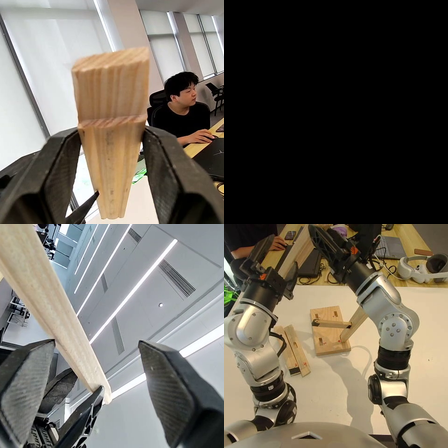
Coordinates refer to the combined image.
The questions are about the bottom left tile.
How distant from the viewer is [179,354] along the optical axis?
7.2 centimetres

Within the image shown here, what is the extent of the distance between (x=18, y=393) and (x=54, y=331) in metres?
0.05

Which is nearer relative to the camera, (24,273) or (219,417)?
(219,417)

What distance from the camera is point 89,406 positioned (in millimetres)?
118

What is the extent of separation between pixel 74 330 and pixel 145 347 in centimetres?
5.4

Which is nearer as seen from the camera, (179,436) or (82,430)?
(179,436)

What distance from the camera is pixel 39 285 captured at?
0.08 metres

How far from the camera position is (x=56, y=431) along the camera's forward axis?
0.15m

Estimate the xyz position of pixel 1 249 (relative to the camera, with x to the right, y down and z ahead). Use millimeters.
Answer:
(-57, -45, 69)

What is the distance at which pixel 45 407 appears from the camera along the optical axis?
0.477ft

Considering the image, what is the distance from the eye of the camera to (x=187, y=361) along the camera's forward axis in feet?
0.22

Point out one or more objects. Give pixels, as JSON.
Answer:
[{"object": "ceiling light strips", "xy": [135, 288]}]

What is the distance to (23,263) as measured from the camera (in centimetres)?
7.6

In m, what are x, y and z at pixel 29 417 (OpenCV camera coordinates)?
(-0.038, 0.038, 0.062)

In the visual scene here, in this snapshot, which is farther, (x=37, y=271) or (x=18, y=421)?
(x=37, y=271)

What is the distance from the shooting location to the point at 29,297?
3.21 inches

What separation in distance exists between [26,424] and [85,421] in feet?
0.21

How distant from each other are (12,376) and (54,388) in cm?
10.7
